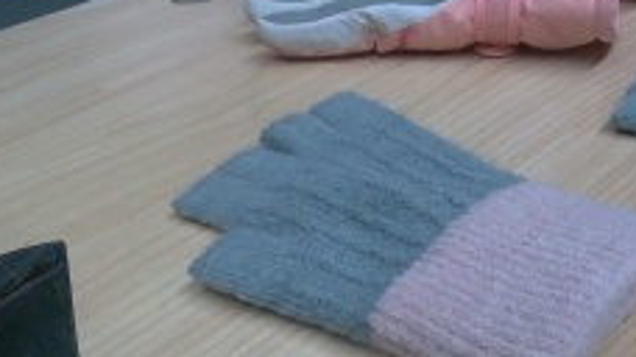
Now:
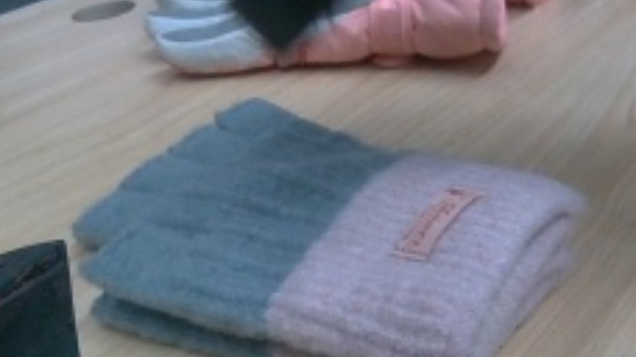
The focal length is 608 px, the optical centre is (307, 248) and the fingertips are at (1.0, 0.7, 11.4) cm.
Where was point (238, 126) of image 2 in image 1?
[334, 119]
